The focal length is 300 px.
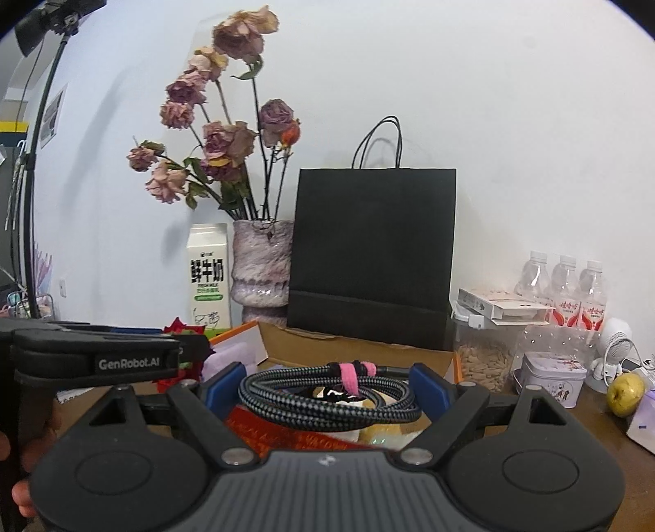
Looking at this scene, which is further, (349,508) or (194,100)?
(194,100)

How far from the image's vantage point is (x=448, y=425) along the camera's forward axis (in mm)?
67

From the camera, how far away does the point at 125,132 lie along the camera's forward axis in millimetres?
730

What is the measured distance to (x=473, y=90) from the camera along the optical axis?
414mm

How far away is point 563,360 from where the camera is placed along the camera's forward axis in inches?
14.35

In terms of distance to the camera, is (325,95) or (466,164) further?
(325,95)

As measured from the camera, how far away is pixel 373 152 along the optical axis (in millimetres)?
508

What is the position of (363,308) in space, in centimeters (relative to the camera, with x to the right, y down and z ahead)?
(5.1, 1.9, 45.0)

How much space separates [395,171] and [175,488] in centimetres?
43.6

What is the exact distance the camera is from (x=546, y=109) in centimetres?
37.0

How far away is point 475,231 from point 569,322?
0.760 ft

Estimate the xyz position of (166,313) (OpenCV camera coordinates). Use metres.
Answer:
(-0.458, 0.052, 0.771)

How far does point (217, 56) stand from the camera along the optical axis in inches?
14.10

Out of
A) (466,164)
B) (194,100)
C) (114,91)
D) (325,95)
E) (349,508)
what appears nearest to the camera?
(349,508)

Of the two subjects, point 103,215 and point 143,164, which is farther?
point 103,215

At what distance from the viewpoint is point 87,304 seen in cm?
96.0

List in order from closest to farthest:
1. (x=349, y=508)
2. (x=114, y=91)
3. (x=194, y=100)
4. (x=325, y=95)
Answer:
(x=349, y=508), (x=194, y=100), (x=325, y=95), (x=114, y=91)

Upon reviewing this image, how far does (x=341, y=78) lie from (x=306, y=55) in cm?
11.4

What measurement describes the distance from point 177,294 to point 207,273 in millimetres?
321

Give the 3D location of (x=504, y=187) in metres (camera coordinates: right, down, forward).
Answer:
(0.302, -0.186, 0.439)

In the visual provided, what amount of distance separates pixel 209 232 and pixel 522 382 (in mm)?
575

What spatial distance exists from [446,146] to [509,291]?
277mm

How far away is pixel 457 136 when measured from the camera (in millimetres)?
448
